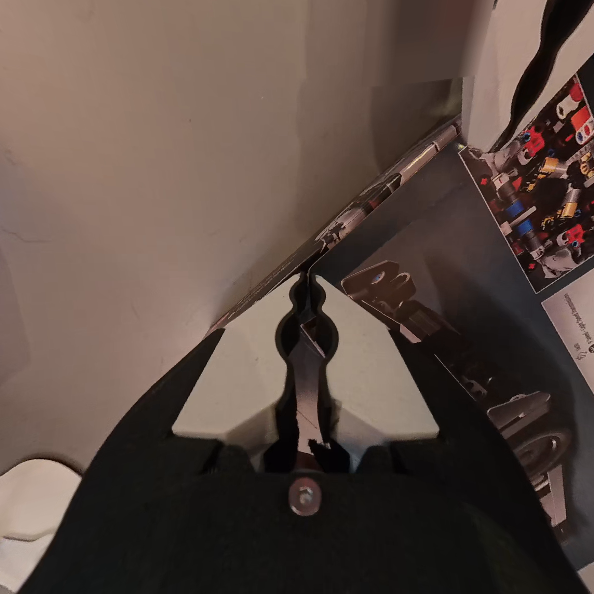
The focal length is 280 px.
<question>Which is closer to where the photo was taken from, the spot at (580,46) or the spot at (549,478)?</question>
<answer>spot at (580,46)</answer>
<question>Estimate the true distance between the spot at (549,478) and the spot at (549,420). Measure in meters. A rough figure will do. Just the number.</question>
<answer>0.06</answer>
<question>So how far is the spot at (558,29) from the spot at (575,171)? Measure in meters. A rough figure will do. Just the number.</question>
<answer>0.07</answer>
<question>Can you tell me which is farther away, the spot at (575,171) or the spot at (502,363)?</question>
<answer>spot at (502,363)</answer>
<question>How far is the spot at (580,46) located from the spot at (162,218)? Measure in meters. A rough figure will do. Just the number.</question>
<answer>0.23</answer>
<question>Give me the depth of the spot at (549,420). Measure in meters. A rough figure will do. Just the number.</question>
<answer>0.19</answer>
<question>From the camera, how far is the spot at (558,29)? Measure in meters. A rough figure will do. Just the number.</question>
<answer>0.11</answer>
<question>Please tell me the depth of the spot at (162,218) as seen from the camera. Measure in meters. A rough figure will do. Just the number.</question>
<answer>0.20</answer>
